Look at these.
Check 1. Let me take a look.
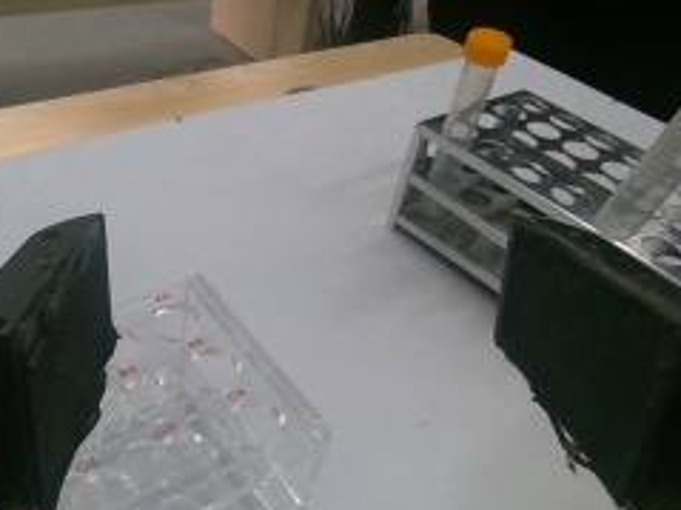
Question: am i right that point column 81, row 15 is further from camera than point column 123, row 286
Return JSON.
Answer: {"estimate": true}

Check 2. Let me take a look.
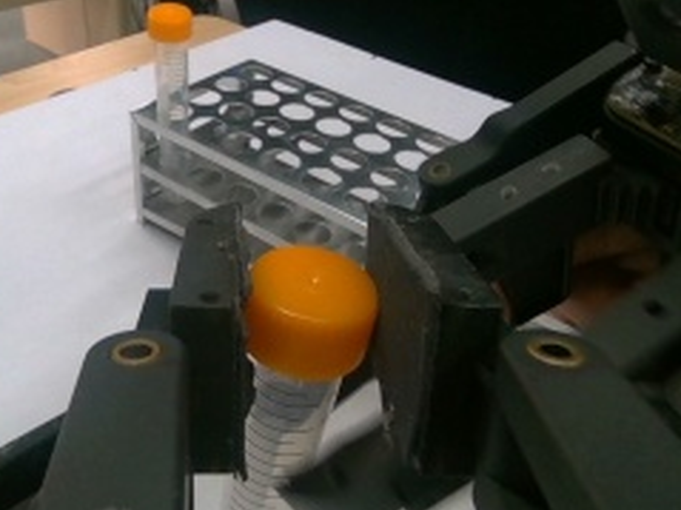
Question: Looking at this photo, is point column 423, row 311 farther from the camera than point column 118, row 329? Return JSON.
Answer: {"estimate": false}

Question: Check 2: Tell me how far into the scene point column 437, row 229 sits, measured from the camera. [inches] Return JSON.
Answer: {"estimate_in": 4.1}

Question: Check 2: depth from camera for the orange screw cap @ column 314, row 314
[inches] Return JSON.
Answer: {"estimate_in": 3.8}

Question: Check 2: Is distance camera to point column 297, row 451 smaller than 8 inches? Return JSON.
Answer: {"estimate": true}

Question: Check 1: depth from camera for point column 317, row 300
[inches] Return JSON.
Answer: {"estimate_in": 13.1}

